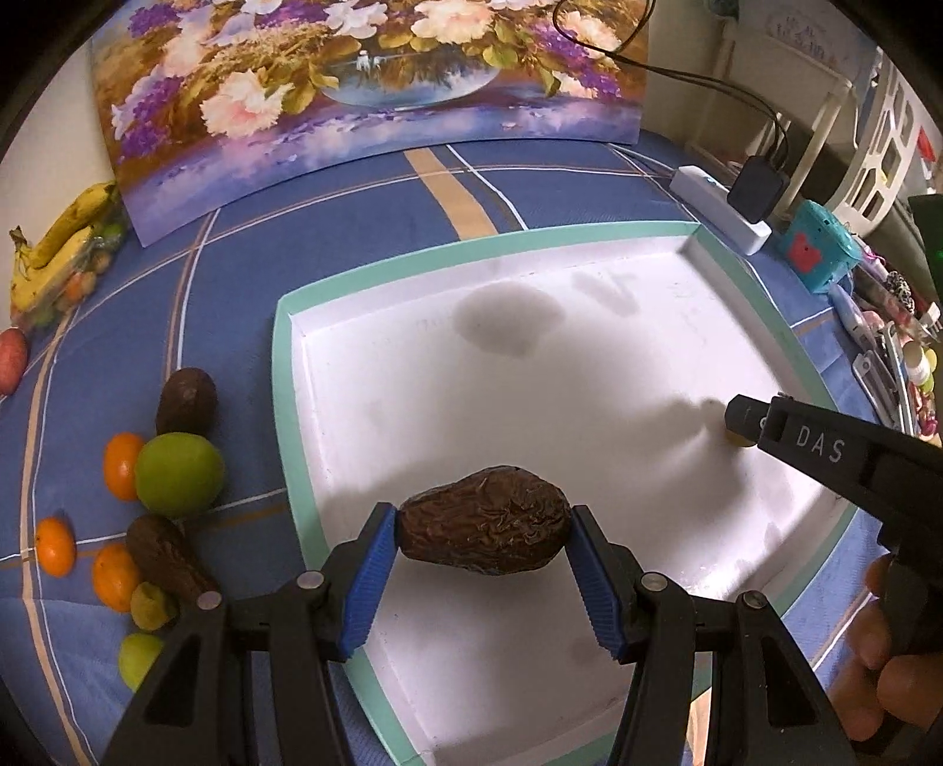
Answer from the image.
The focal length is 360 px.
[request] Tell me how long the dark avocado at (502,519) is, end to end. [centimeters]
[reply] 5.3 cm
